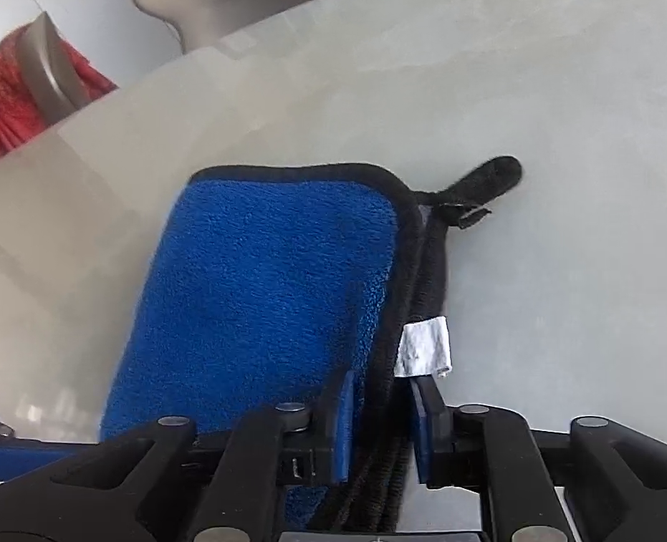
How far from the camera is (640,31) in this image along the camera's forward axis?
19.2 cm

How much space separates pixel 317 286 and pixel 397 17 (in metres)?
0.20

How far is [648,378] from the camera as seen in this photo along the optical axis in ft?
0.39

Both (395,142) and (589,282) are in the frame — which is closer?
(589,282)

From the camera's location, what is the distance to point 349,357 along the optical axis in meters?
0.15

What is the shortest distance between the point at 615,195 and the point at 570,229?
0.02 meters

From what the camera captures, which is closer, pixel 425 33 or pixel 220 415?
pixel 220 415

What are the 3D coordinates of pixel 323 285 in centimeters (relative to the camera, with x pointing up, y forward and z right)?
(-0.5, 18.2, -0.3)

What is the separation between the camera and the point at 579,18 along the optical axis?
8.47 inches

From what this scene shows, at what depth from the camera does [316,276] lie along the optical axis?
18.8 cm

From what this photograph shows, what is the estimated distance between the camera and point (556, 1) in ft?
0.76

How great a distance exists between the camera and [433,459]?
92mm

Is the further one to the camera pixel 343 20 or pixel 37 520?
pixel 343 20

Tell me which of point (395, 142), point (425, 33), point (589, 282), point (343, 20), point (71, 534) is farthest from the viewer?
point (343, 20)

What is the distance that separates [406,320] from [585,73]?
5.06 inches

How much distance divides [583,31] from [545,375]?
0.17m

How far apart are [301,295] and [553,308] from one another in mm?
84

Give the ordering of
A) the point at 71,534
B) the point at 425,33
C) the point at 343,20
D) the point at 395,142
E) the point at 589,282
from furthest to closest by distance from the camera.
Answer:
the point at 343,20 → the point at 425,33 → the point at 395,142 → the point at 589,282 → the point at 71,534

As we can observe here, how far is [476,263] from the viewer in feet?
0.56

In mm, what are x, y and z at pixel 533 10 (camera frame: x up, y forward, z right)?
(132, 237, 99)

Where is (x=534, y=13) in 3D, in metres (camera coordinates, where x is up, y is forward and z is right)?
(0.129, 0.234, 0.098)

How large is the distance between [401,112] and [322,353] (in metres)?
0.13

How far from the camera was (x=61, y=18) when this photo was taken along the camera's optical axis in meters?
1.30
